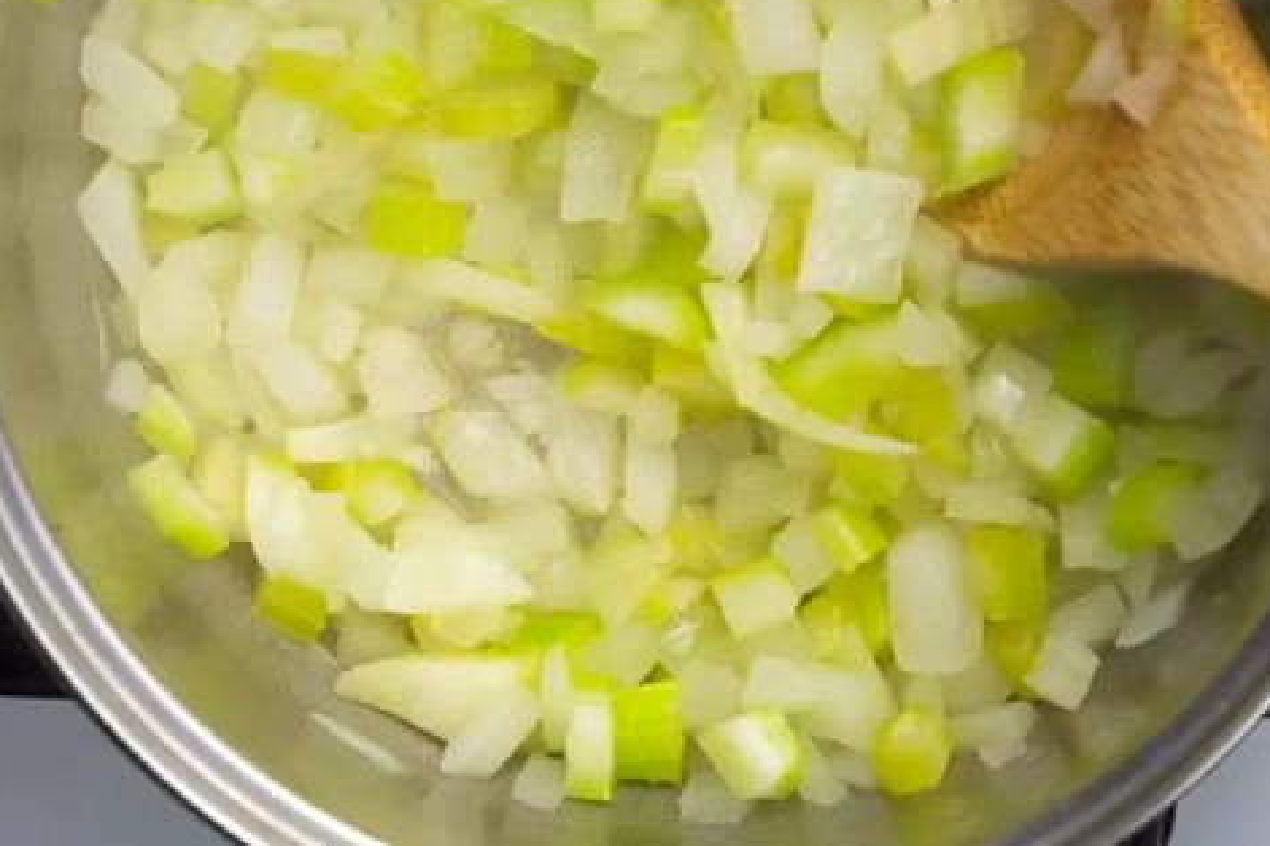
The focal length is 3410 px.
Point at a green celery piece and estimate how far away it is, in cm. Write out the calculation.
Position in the image: (980, 117)
Endpoints: (966, 187), (999, 47)
Size in the image = √((999 - 966)² + (187 - 47)²) = 144 px
Physical size ≈ 1.9 cm
Distance from the camera = focal length · physical size / size in the image = 3410 · 1.9 / 144 = 45.0 cm
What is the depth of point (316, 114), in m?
0.460
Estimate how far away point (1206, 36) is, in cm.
42.1
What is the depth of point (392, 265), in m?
0.466
